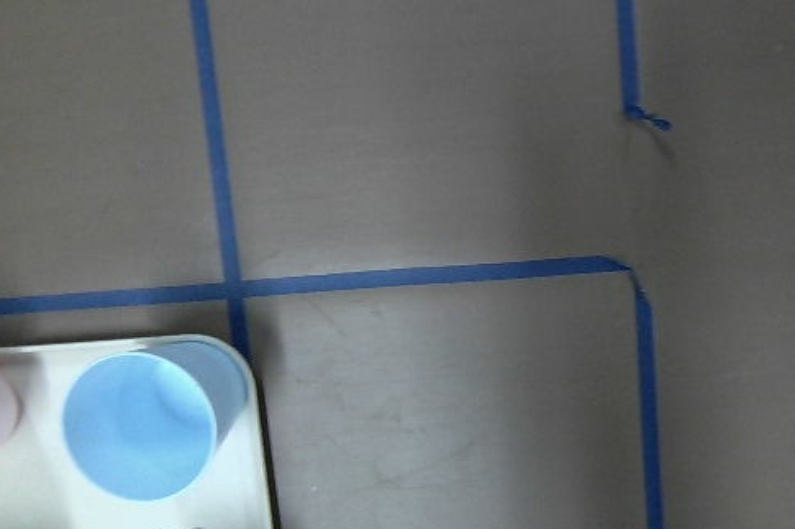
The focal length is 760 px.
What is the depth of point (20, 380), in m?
0.454
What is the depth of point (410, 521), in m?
0.466
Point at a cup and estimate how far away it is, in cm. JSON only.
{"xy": [148, 415], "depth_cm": 44.0}
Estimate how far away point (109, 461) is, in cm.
39.6
